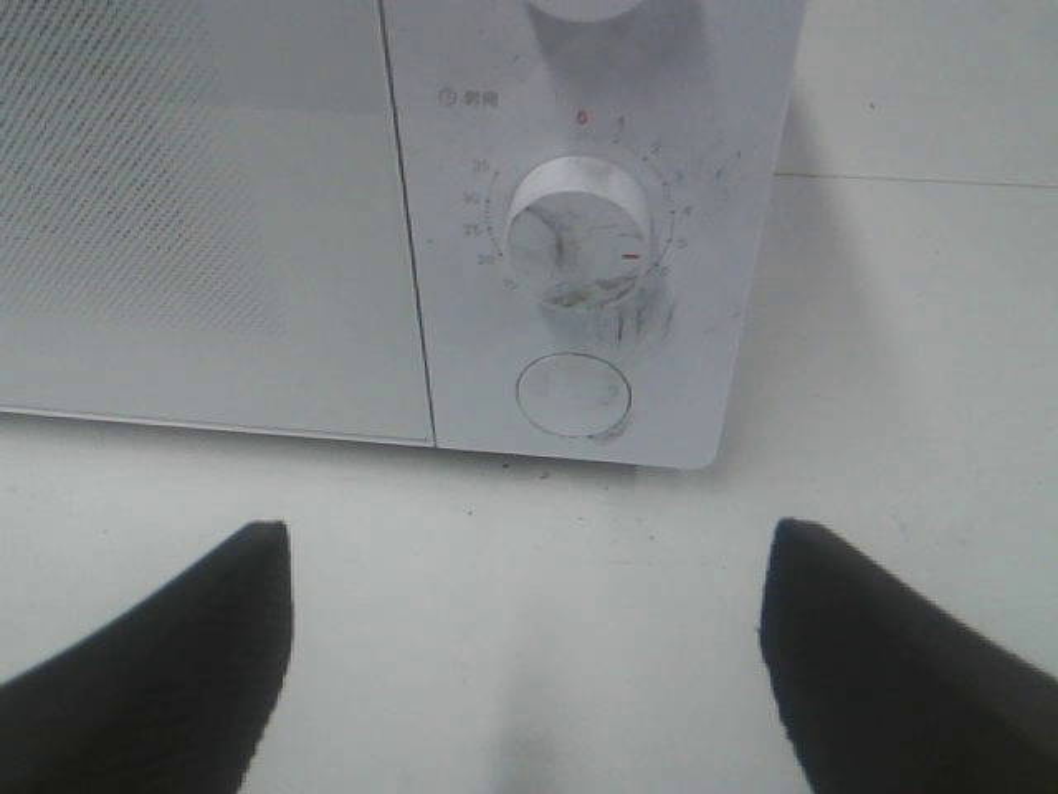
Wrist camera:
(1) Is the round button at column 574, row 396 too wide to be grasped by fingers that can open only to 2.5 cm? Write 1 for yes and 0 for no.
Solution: 1
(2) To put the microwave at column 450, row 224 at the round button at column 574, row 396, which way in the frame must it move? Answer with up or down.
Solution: Down.
